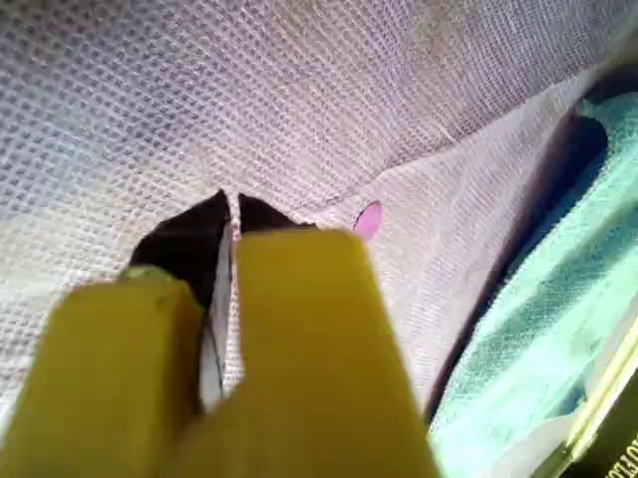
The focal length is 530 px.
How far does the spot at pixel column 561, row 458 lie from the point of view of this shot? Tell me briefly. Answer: Approximately 73.4 cm.
